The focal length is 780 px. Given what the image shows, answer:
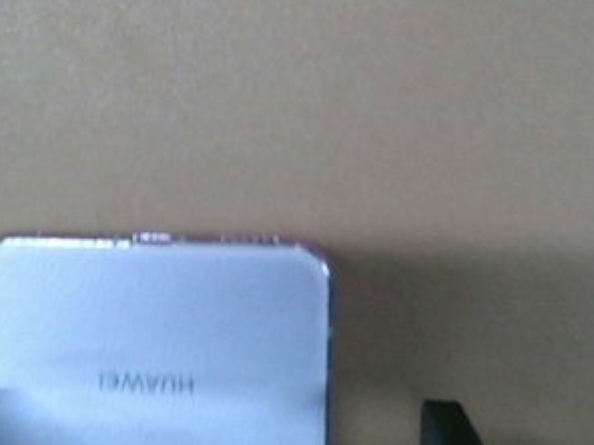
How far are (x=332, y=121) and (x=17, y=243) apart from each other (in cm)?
7.3

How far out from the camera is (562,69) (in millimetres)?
177

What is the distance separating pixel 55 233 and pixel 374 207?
72mm

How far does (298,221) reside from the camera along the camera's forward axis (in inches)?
6.98

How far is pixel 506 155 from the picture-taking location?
0.179m

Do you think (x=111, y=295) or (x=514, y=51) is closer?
(x=111, y=295)

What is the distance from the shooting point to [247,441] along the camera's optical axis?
154mm

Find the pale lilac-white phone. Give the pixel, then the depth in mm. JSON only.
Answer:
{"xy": [149, 423], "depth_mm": 152}

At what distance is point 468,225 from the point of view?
0.590ft

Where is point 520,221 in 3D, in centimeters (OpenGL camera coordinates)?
(5.1, 0.1, -18.1)

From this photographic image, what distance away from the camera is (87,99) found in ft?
0.563

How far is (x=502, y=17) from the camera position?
0.175m

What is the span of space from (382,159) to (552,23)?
0.163 ft

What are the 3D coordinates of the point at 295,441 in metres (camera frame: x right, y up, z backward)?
(0.000, -0.042, -0.155)

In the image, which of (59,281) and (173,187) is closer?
(59,281)

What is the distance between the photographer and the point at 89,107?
0.563 ft

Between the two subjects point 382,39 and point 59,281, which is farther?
point 382,39

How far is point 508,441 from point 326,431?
0.053 meters
